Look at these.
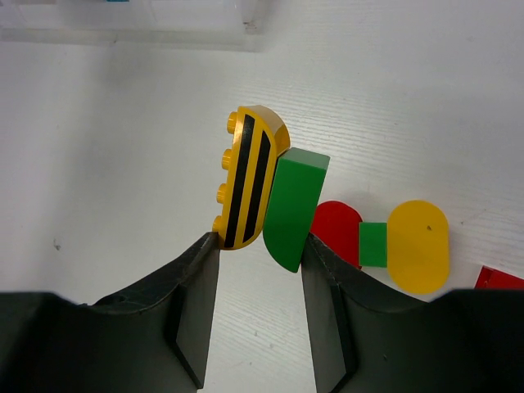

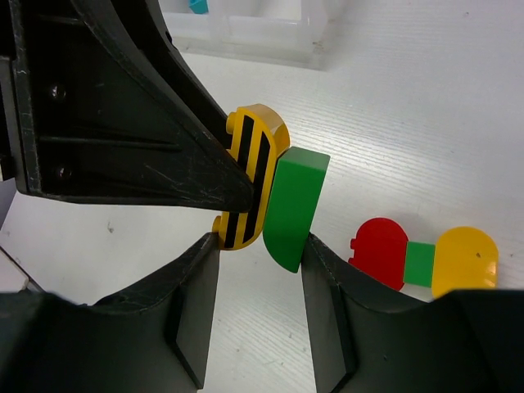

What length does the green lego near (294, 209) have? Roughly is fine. 0.05 m
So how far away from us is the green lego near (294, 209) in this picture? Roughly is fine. 0.13 m
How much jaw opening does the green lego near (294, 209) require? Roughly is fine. 0.02 m
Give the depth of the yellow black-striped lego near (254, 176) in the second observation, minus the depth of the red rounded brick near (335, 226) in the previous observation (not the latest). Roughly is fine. -0.11 m
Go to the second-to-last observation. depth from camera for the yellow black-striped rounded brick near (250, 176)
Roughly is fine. 0.13 m
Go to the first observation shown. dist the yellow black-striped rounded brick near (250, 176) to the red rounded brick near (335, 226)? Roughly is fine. 0.13 m
